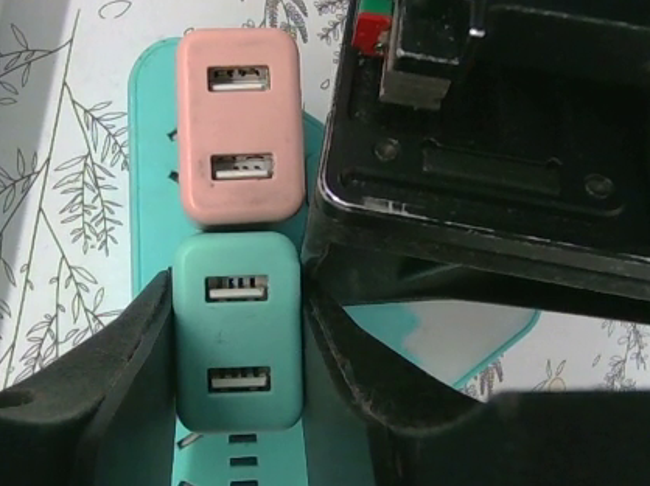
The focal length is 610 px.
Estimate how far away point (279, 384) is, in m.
0.122
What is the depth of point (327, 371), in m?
0.090
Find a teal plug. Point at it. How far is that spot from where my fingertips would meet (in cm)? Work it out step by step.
Where the fingertips would meet: at (241, 290), depth ≈ 14.9 cm
Teal plug: at (237, 280), depth ≈ 12.4 cm
Forward = object depth - fingertip depth = 12.4 - 14.9 = -2.5 cm
Right of the fingertips ≈ -0.1 cm
Down from the fingertips ≈ -0.5 cm
Distance = √(forward² + right² + down²) = √((-2.5)² + (-0.1)² + (-0.5)²) = 2.6 cm
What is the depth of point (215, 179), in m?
0.123
